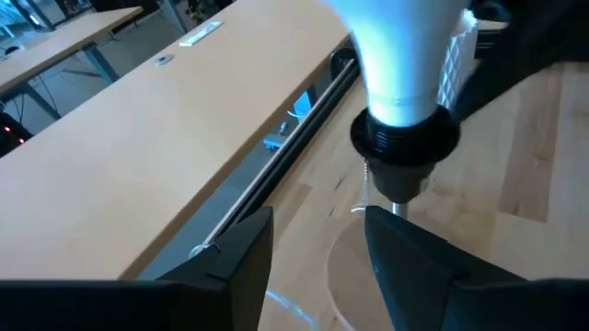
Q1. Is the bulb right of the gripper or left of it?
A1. right

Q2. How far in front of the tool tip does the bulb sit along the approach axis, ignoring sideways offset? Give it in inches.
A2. 2.2 inches

